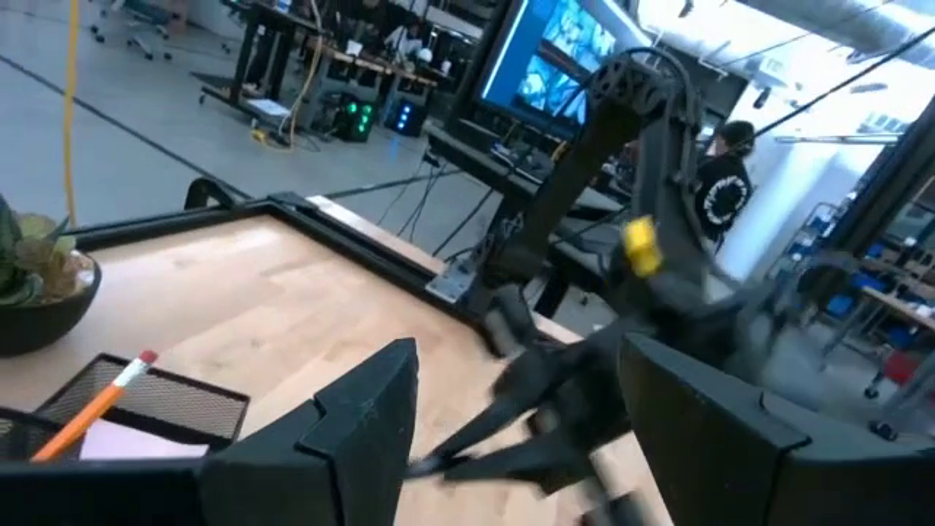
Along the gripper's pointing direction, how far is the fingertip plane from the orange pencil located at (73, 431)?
7.7 cm
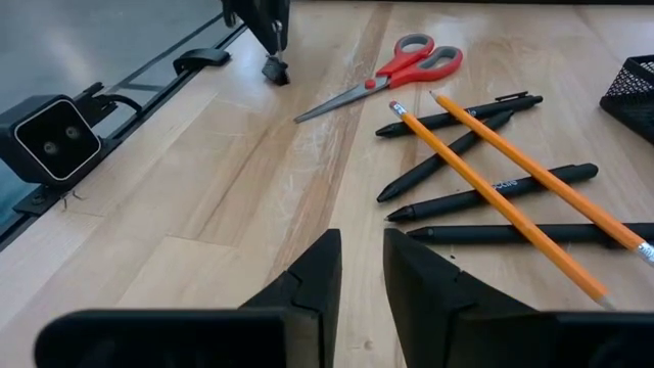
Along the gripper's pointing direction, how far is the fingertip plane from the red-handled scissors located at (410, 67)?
23.5 cm
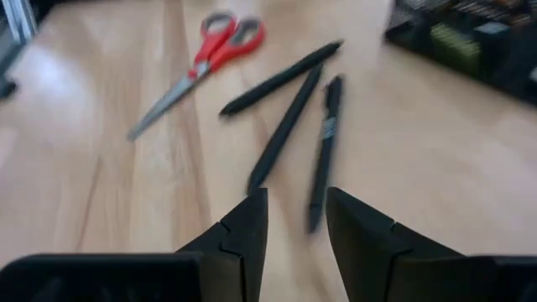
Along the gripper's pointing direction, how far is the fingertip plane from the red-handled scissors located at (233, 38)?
20.3 cm
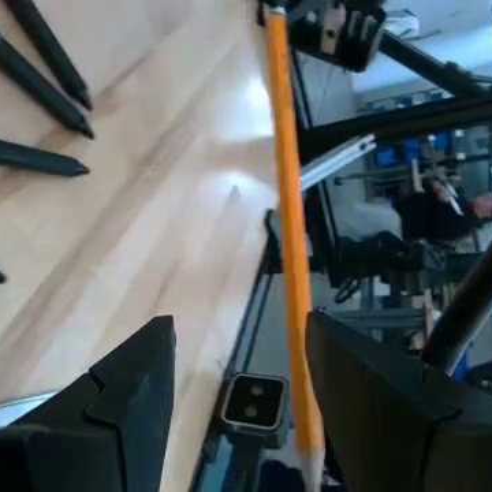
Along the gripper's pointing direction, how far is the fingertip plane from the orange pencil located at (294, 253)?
2.7 cm
